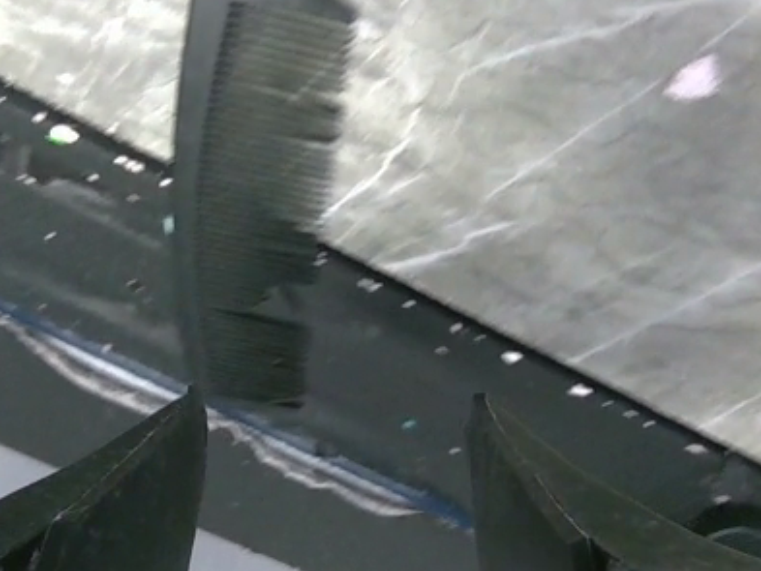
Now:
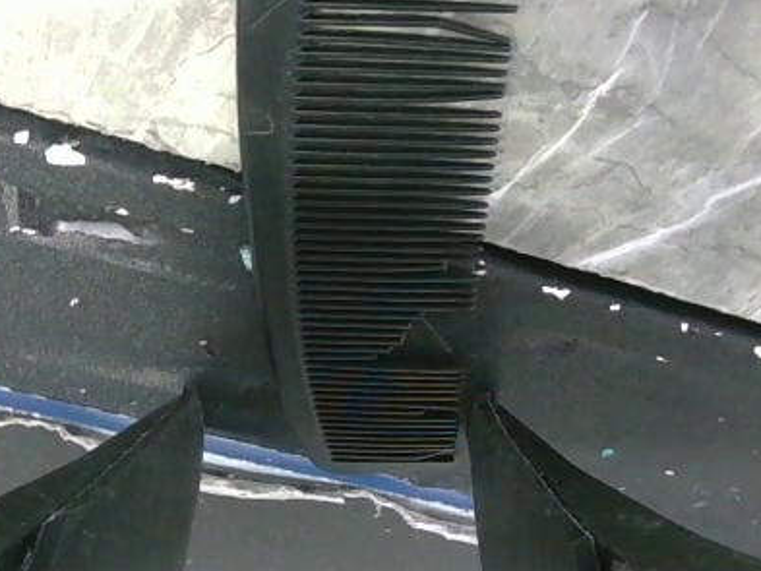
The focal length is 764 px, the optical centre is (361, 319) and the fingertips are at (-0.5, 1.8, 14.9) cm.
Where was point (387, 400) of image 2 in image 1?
[255, 353]
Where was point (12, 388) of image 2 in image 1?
out of view
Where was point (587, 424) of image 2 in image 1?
[391, 395]
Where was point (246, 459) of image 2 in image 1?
[150, 381]
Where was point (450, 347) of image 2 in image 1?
[298, 317]
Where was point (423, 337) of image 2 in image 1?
[280, 307]
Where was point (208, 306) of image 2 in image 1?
[139, 256]
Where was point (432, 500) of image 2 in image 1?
[280, 440]
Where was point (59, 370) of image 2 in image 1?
[29, 286]
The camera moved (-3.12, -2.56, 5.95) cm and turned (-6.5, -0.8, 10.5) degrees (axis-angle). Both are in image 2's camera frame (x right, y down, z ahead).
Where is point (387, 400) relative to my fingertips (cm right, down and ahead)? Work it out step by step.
Match in image 1: (255, 353)
Lens distortion: small
Corrected for the turn = (255, 353) rotated by (6.5, 0.8, -10.5) degrees = (266, 284)
Disparity in x = 266 - 387 = -121 px
Pixels from centre = 266 - 361 = -95 px
Depth = (focal length · move right - pixels from centre · move ahead) / disparity = (764 · (-3.12) - (-95) · 5.95) / (-121) = (-2383.68 - (-565.25)) / (-121) = -1818.43 / (-121) = 15.0 cm
Right of the camera = (x - centre x) · depth / focal length = (387 - 361) · 15.0 / 764 = 0.5 cm
Down from the camera = (y - centre y) · depth / focal length = (400 - 319) · 15.0 / 764 = 1.6 cm
Offset = (right, down, depth) - fingertips = (0.5, 1.6, 15.0) - (-0.5, 1.8, 14.9) = (1.0, -0.2, 0.1) cm
Between the fingers? yes
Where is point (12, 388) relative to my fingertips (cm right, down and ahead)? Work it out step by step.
Match in image 1: out of view, so can't triangulate
Estimated depth ≈ 14.9 cm
Right of the camera = (x - centre x) · depth / focal length = (12 - 361) · 14.9 / 764 = -6.8 cm
Down from the camera = (y - centre y) · depth / focal length = (388 - 319) · 14.9 / 764 = 1.3 cm
Offset = (right, down, depth) - fingertips = (-6.8, 1.3, 14.9) - (-0.5, 1.8, 14.9) = (-6.3, -0.5, 0.0) cm
Between the fingers? no
